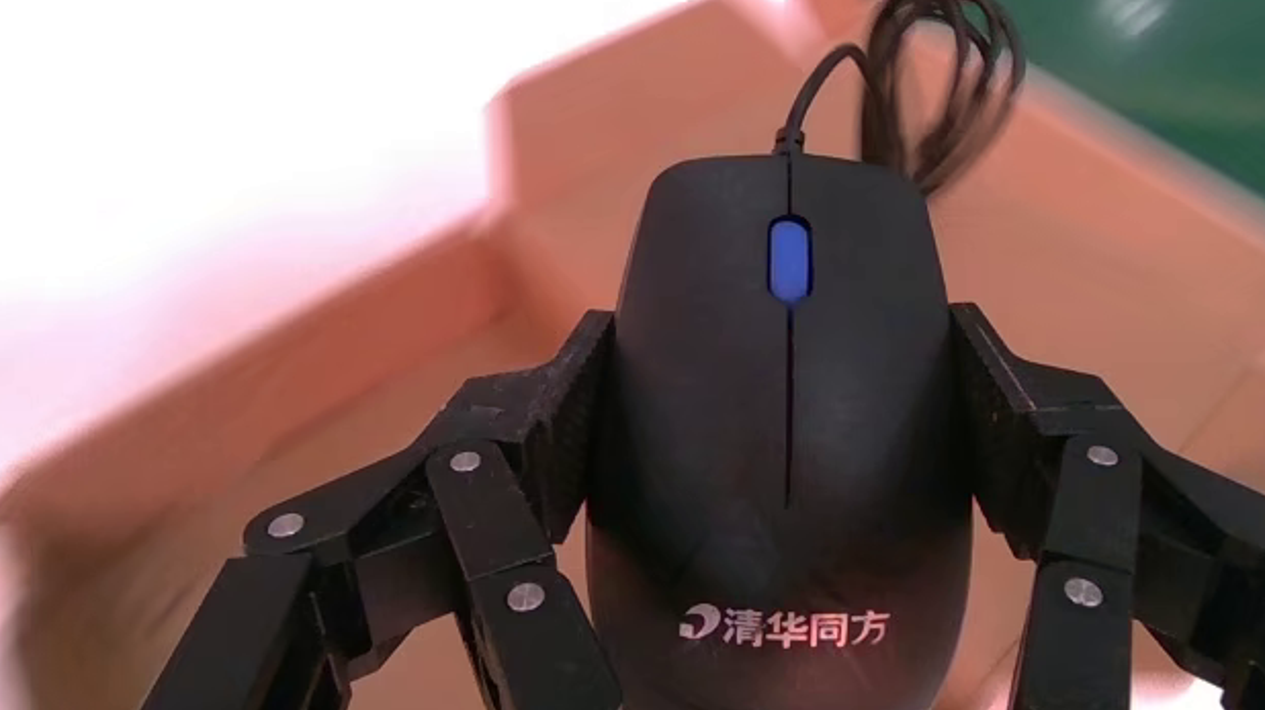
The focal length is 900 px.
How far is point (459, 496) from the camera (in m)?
0.10
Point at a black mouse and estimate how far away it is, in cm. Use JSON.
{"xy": [776, 485], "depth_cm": 12.2}
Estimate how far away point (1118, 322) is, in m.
0.31
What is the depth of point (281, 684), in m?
0.09
